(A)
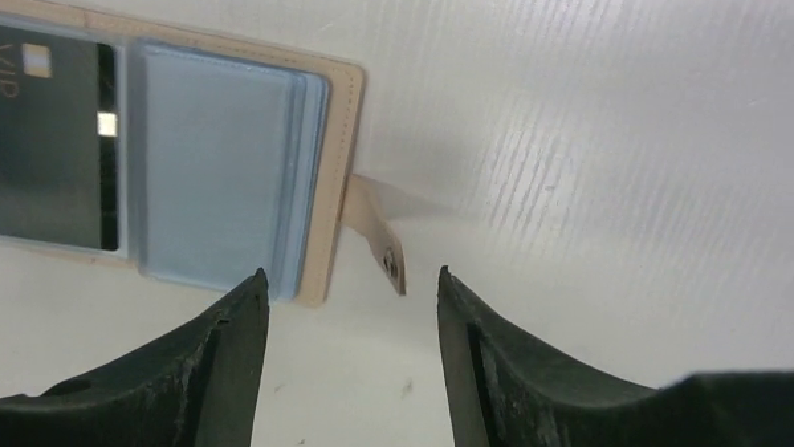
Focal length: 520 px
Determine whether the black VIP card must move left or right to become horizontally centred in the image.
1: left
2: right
2: right

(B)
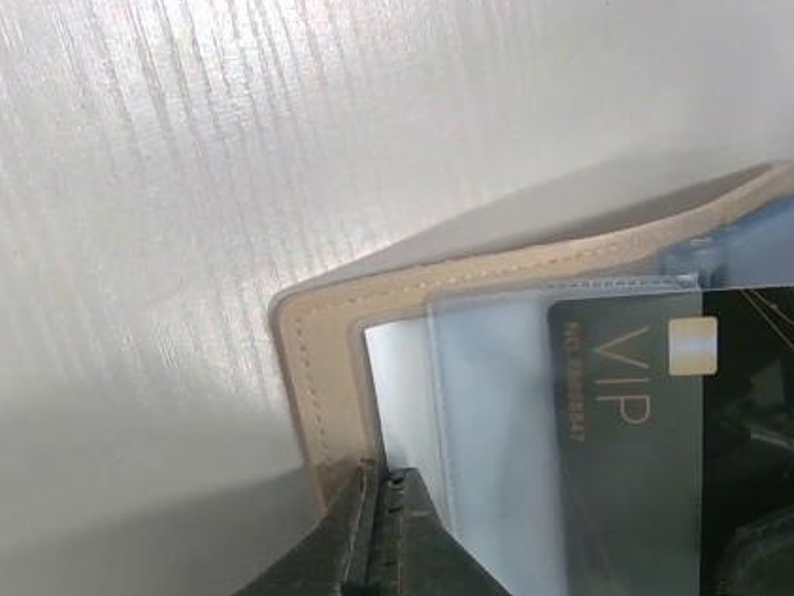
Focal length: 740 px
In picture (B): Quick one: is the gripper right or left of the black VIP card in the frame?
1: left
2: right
1: left

